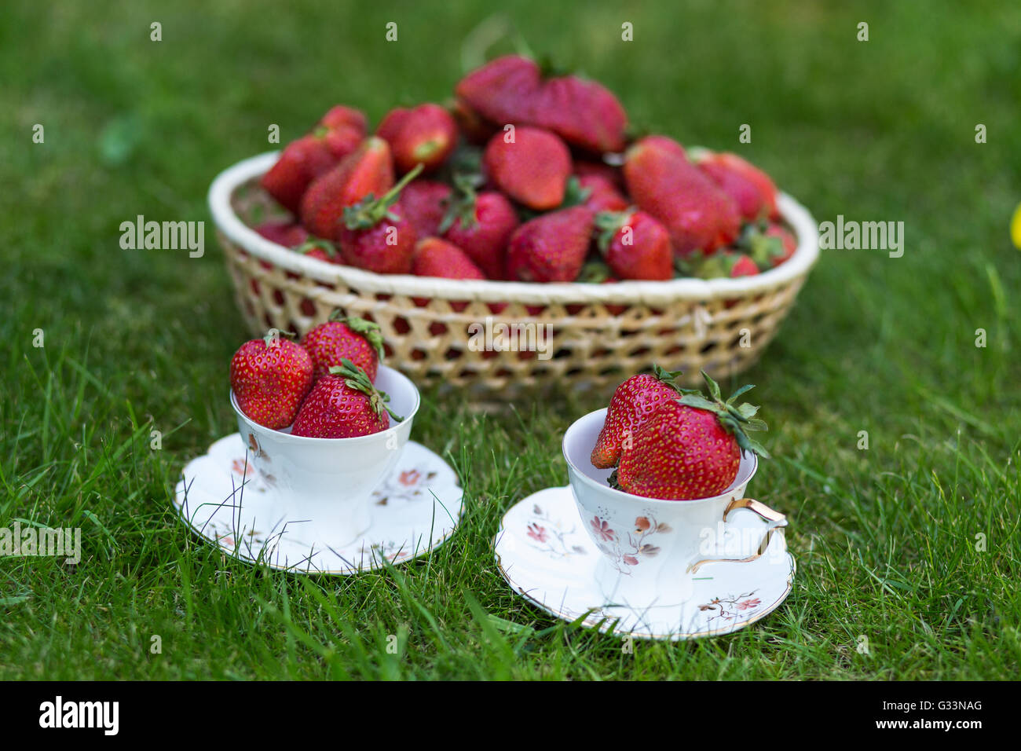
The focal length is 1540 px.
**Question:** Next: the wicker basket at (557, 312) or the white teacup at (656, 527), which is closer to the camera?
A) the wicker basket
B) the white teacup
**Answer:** B

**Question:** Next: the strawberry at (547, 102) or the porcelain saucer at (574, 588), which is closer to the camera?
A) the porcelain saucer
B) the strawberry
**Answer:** A

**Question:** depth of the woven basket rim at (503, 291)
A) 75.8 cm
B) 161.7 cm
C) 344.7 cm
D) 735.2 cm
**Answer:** A

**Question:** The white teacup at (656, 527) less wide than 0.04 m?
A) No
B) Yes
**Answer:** A

